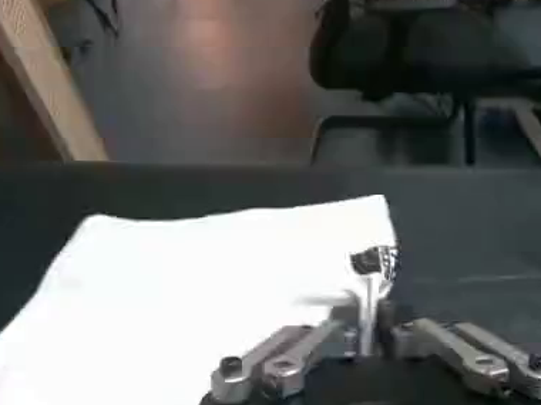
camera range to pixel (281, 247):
26.1 cm
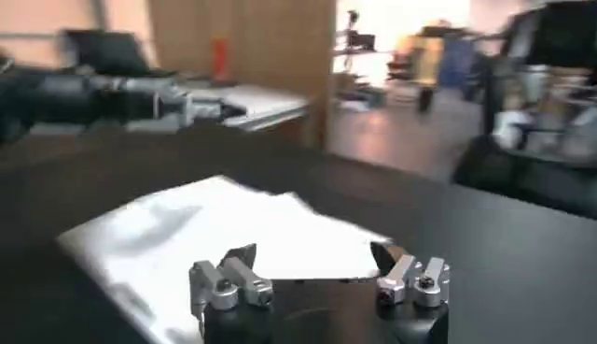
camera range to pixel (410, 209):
47.3 cm
